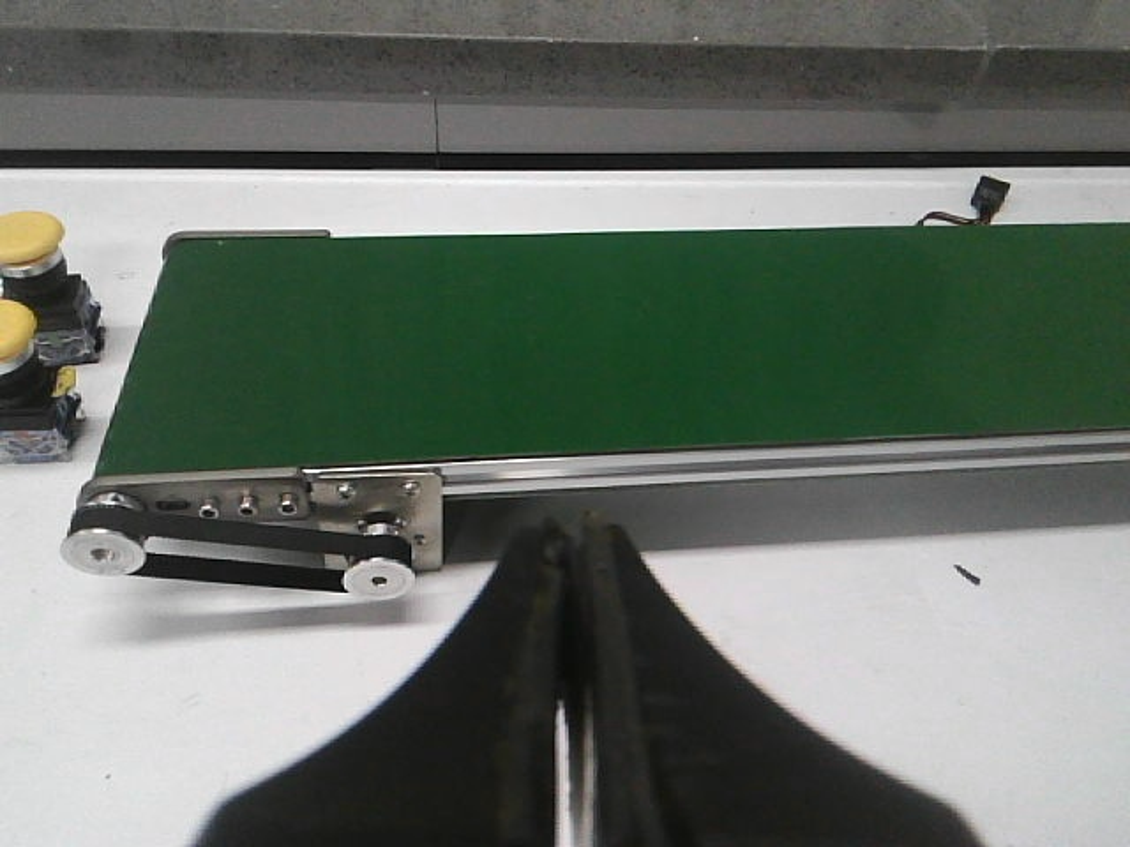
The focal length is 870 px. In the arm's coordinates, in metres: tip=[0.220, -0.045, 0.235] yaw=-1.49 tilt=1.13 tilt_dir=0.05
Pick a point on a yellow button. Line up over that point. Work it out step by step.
Yellow button: at (29, 233)
Going straight down, the gripper lands: below the picture
Error right in the picture ≈ -0.242 m
Error up in the picture ≈ 0.284 m
Picture right, in the arm's axes = (cos(yaw), sin(yaw)) = (cos(-1.49), sin(-1.49)) = (0.081, -0.997)
Picture up, in the arm's axes = (-sin(yaw), cos(yaw)) = (0.997, 0.081)
Move = error right × picture right + error up × picture up = -0.242 × (0.081, -0.997) + 0.284 × (0.997, 0.081) = (0.264, 0.264) m
New position = tip + move = (0.220, -0.045) + (0.264, 0.264) = (0.484, 0.219) m
Length of the move = √(0.264² + 0.264²) = 0.373 m
Lined up already (within 0.02 m)? 0.373 ≥ 0.02, so no
